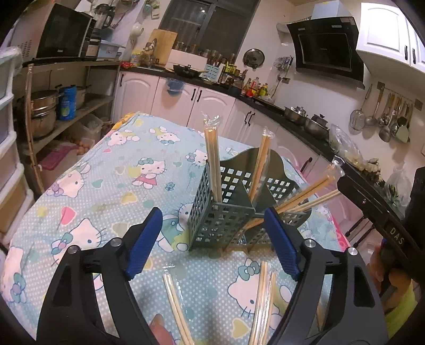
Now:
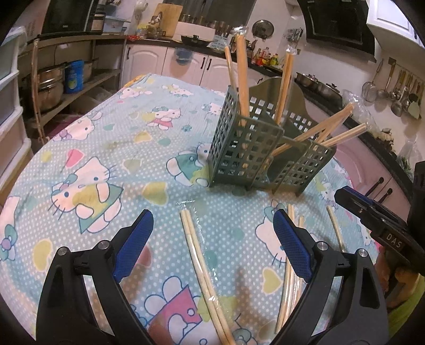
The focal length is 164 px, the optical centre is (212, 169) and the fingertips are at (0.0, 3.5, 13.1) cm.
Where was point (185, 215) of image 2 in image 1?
[167, 278]
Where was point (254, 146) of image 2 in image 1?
[227, 222]
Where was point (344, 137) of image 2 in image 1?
[320, 202]
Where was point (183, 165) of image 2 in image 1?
[165, 230]
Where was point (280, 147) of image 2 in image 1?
[253, 219]
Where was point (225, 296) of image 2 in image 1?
[200, 339]
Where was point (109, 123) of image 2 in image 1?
[98, 178]
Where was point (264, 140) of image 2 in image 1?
[236, 218]
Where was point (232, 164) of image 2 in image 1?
[208, 235]
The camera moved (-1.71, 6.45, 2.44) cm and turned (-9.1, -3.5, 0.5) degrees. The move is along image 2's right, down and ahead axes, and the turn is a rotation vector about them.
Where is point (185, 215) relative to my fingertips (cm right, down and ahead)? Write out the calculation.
Same point in image 1: (167, 278)
Lens distortion: too large to triangulate
Depth by eye: about 17.7 cm
Right of the camera: about -3.0 cm
Down from the camera: about 5.2 cm
Offset = (right, down, depth) - fingertips = (-3.0, 5.2, 17.7) - (0.0, 3.5, 13.1) = (-3.0, 1.7, 4.6) cm
Would the fingertips close on that exact spot? no
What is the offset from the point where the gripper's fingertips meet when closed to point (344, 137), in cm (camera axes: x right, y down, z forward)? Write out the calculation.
Same point in image 1: (320, 202)
Lens distortion: too large to triangulate
Depth by eye: about 18.4 cm
Right of the camera: about 20.0 cm
Down from the camera: about -4.8 cm
Offset = (right, down, depth) - fingertips = (20.0, -4.8, 18.4) - (0.0, 3.5, 13.1) = (20.0, -8.3, 5.3) cm
Would the fingertips close on that exact spot? no
